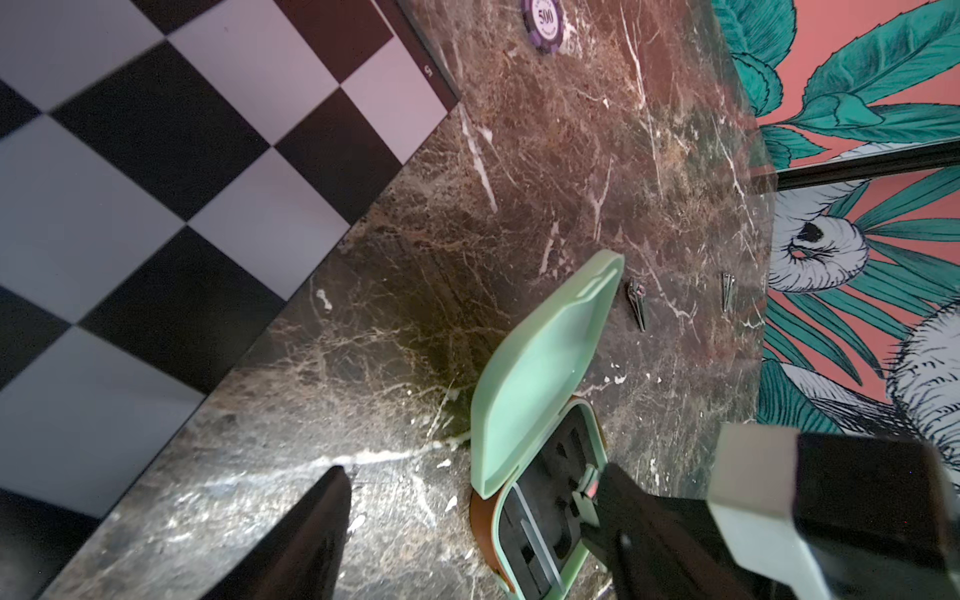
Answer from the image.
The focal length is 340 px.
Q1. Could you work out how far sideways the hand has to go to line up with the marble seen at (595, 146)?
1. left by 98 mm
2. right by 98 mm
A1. 2.

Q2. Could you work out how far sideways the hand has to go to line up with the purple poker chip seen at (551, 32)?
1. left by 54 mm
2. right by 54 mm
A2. 2.

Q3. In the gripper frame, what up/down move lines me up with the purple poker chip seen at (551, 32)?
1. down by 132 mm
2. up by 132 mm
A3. 2.

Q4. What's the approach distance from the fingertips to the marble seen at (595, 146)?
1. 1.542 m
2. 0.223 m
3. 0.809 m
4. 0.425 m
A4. 2.

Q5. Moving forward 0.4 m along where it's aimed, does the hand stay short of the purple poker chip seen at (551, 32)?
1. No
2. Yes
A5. 1.

